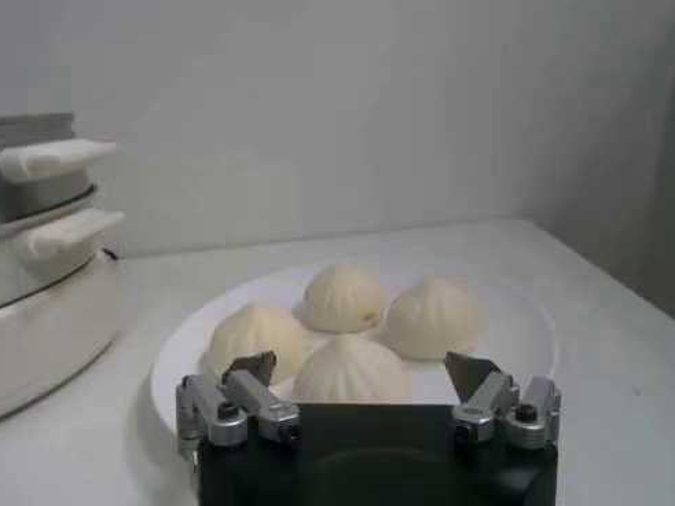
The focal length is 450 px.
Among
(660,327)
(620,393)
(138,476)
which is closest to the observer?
(138,476)

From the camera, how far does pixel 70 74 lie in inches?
24.45

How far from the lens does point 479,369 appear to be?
0.632ft

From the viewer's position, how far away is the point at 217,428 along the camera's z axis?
14.1cm

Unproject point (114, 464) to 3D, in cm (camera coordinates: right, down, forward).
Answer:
(-16.0, 15.1, 32.1)

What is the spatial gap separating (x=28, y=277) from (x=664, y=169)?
0.819 meters

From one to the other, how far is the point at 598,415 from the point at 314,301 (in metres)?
0.252

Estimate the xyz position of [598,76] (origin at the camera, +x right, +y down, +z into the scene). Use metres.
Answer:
(0.370, -0.250, 0.630)

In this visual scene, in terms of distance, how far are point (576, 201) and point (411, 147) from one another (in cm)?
27.4

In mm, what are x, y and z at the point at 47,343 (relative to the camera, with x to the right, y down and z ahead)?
(-237, 73, 366)

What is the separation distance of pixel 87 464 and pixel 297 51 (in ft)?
1.745

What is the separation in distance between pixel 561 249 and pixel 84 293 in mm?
573

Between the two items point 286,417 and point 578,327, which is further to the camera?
point 578,327

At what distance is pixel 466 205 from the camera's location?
69.2cm

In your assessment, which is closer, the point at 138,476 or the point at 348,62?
the point at 138,476

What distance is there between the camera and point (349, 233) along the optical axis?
70.4 centimetres

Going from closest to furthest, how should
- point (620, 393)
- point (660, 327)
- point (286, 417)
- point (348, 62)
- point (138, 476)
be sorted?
1. point (286, 417)
2. point (138, 476)
3. point (620, 393)
4. point (660, 327)
5. point (348, 62)

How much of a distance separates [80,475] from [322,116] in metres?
0.507

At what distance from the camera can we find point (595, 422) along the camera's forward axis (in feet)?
1.024

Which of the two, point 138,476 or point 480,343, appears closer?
point 138,476

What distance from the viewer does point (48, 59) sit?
0.614m

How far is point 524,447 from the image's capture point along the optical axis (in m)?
0.144

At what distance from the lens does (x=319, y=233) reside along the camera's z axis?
0.703 meters
